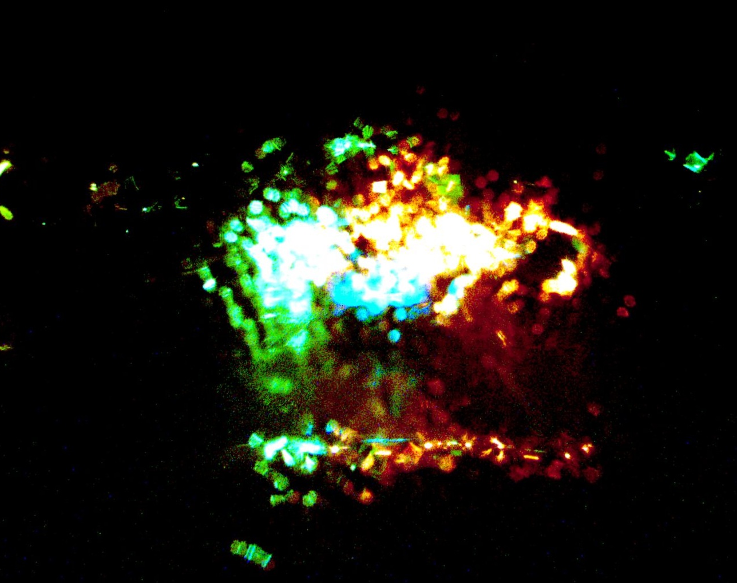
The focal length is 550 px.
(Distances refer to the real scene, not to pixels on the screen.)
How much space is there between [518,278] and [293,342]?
5829mm

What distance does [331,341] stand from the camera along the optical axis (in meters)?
7.89

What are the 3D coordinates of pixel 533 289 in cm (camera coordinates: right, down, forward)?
(353, -4, 1174)

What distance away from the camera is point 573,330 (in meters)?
7.92

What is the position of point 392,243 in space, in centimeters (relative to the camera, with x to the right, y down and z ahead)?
(36, -67, 782)

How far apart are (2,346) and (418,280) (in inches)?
228

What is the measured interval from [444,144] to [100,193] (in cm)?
3670

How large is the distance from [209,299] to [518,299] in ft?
21.7

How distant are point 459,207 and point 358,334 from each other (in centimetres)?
4523

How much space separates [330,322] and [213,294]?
6420 mm

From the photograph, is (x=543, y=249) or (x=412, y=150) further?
(x=412, y=150)

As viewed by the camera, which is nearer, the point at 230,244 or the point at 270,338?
the point at 270,338

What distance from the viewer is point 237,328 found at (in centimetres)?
869

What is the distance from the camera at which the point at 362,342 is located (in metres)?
7.88

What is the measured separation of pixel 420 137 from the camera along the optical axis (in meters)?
50.5

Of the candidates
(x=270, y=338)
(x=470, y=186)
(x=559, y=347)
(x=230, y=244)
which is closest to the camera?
(x=559, y=347)

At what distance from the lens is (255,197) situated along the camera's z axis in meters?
55.3

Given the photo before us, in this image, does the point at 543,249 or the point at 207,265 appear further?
the point at 207,265

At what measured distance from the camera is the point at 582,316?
900cm

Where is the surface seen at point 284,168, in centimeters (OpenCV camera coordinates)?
(-267, -387, 1758)

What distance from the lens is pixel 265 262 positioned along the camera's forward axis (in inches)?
1144

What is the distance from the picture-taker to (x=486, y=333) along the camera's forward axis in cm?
776

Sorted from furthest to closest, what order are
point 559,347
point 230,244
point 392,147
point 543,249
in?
point 392,147
point 230,244
point 543,249
point 559,347
